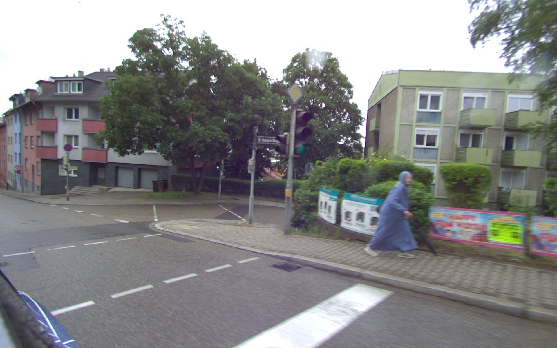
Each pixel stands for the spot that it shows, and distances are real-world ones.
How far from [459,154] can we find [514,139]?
4150 millimetres

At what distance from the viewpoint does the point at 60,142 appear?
2911cm

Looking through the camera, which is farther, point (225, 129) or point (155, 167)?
point (155, 167)

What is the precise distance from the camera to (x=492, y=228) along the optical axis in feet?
16.0

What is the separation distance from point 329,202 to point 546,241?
4.07 metres

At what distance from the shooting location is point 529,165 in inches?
809

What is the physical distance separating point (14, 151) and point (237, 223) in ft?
159

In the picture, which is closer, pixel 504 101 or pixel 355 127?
pixel 504 101

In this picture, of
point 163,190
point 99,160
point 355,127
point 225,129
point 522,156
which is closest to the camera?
point 225,129

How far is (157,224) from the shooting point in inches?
437

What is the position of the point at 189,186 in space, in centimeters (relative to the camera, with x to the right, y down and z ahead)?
(-747, 116, 2551)

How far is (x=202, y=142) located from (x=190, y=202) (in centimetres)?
543

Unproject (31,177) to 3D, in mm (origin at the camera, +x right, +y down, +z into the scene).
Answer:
(-28906, 453, 34443)

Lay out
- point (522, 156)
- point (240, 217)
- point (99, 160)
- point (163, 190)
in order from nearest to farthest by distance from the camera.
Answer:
point (240, 217) < point (522, 156) < point (163, 190) < point (99, 160)

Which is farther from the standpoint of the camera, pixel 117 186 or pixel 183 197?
pixel 117 186

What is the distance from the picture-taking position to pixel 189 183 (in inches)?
989

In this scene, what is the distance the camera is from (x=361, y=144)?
3524 centimetres

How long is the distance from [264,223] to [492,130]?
19.5 meters

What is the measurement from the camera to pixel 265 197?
2341 centimetres

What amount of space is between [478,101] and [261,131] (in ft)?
56.5

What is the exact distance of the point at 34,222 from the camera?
37.2 ft

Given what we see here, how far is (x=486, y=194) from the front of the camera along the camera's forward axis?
21.0ft

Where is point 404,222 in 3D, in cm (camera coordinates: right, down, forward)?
(236, 88, 526)
